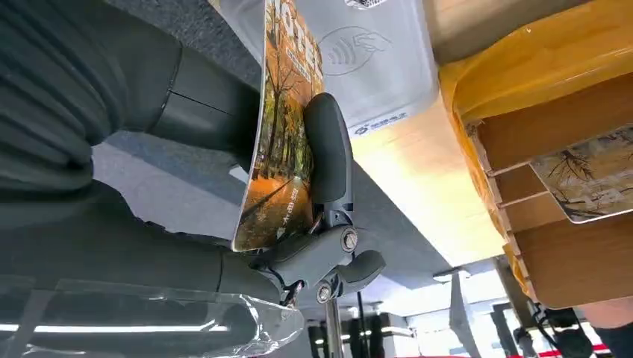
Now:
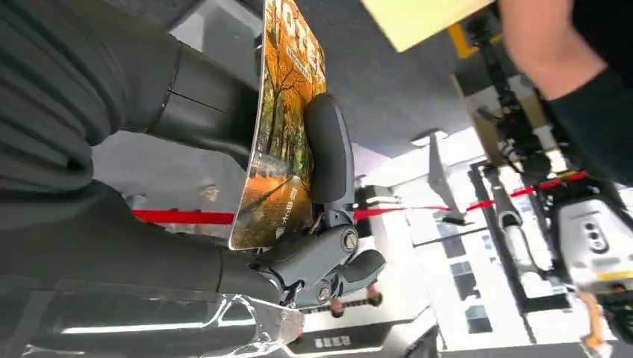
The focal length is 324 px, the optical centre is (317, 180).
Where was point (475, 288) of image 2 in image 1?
out of view
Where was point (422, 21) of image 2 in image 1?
[476, 252]
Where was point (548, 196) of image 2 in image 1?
out of view
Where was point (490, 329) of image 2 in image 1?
out of view
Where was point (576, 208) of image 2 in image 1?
out of view
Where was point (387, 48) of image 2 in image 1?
hidden
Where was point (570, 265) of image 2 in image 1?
out of view
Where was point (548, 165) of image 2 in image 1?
[587, 346]
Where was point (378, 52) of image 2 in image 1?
hidden
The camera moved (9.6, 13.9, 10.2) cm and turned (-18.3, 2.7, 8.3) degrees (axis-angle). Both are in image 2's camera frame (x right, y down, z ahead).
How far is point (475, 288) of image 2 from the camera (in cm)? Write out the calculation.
Same point in image 1: out of view, so can't triangulate
Estimated depth ≈ 502.9 cm
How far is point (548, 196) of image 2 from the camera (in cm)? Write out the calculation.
Same point in image 1: out of view, so can't triangulate
Estimated depth ≈ 158.5 cm
